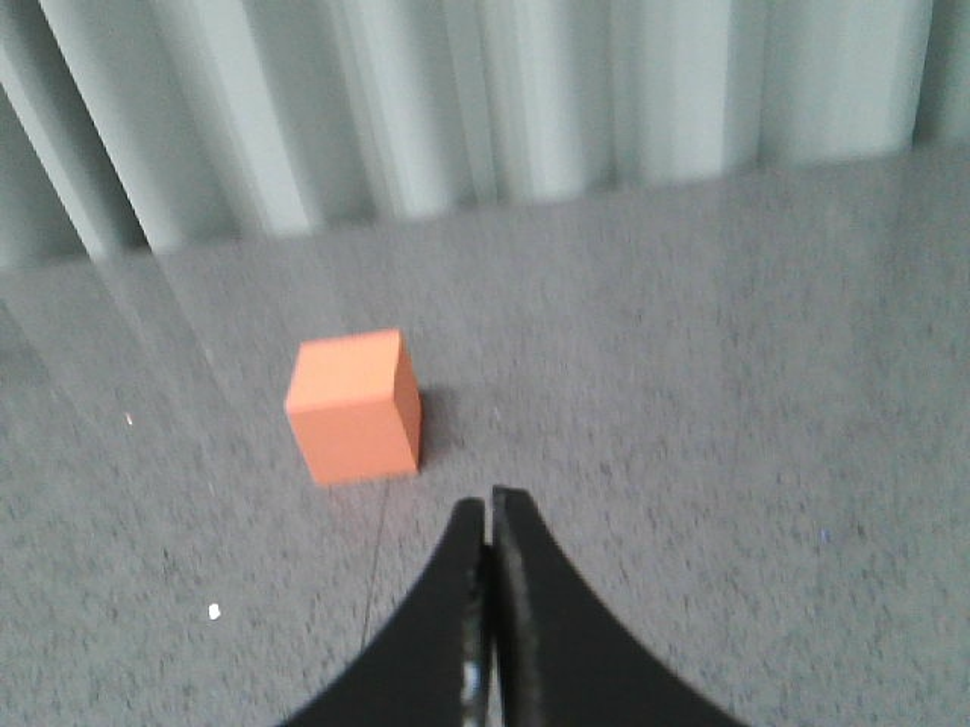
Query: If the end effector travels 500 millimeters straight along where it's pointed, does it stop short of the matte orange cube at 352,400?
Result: no
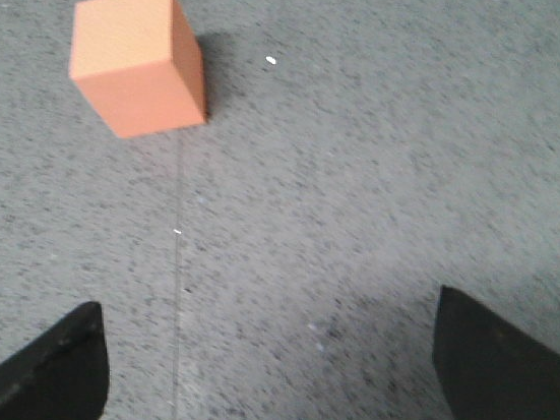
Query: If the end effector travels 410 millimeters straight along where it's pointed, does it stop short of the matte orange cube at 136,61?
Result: no
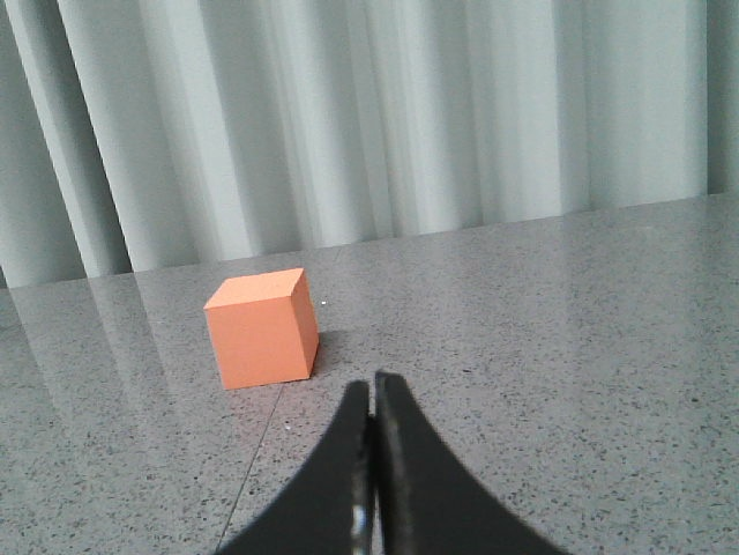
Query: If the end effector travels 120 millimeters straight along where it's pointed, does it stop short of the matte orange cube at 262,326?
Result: yes
